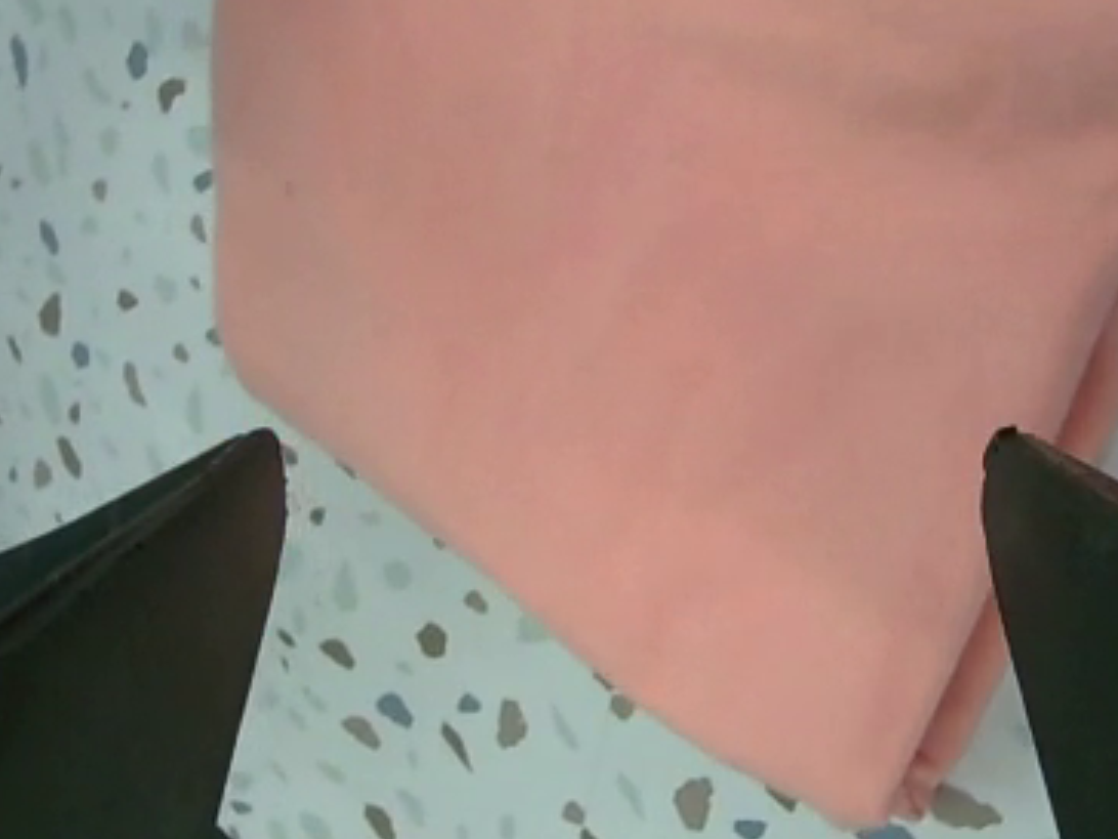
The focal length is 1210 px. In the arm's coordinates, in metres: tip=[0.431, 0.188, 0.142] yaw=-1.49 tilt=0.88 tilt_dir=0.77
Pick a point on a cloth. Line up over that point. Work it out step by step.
Cloth: pixel (735, 109)
Spot straight below the gripper: (980, 294)
Offset right in the image ≈ -0.057 m
Offset up in the image ≈ 0.033 m
Image right, in the arm's axes = (cos(yaw), sin(yaw)) = (cos(-1.49), sin(-1.49)) = (0.081, -0.997)
Image up, in the arm's axes = (-sin(yaw), cos(yaw)) = (0.997, 0.081)
Move = offset right · image right + offset up · image up = -0.057 · (0.081, -0.997) + 0.033 · (0.997, 0.081) = (0.028, 0.060) m
Goal = tip + move = (0.431, 0.188) + (0.028, 0.060) = (0.459, 0.248) m
Length of the move = √(0.028² + 0.060²) = 0.066 m
Lined up to begin with (within 0.02 m)? 0.066 ≥ 0.02, so no
